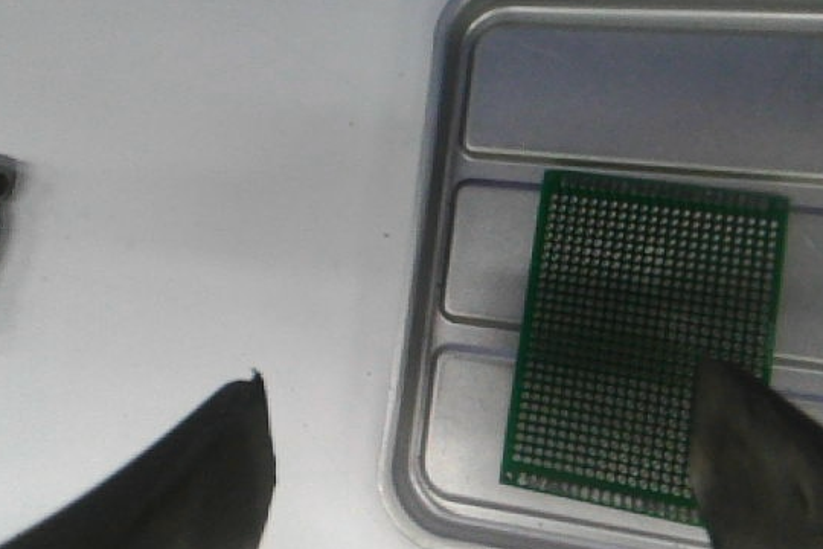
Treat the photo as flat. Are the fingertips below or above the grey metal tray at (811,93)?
Below.
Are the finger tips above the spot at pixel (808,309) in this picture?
No.
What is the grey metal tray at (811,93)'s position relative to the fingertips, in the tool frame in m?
Right 0.083 meters, up 0.034 meters, forward 0.091 meters.
